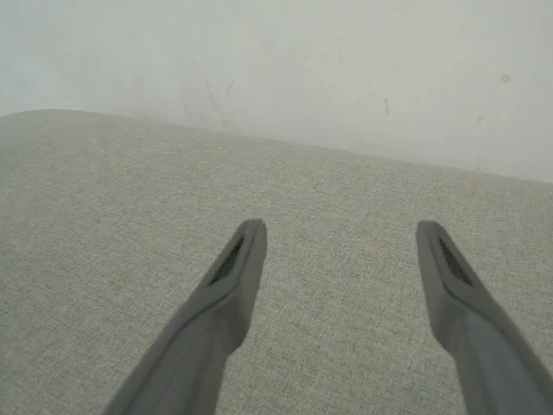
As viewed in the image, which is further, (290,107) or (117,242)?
(290,107)

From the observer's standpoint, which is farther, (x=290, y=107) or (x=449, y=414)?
(x=290, y=107)

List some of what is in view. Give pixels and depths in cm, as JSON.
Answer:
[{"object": "pale wall", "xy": [345, 14], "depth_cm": 40.6}]

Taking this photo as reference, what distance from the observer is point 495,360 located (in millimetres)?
64

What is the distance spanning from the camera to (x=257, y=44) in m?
0.491

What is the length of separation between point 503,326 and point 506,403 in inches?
0.60

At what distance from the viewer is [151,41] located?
23.01 inches

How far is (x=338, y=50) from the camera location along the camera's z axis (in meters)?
0.436

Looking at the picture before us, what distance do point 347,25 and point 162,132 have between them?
233 mm

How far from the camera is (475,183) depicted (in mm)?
298

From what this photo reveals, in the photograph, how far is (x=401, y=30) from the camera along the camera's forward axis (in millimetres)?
383

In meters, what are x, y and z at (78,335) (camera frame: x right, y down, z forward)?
(-0.099, 0.064, 0.220)

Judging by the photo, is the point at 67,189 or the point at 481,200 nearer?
the point at 481,200

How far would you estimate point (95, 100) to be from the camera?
0.744 metres

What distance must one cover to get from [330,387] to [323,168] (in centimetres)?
19.7

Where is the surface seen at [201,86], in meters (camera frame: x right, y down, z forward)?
(-0.108, -0.176, 0.587)

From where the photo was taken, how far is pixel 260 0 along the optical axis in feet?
1.481

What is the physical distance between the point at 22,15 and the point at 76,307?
67.8cm
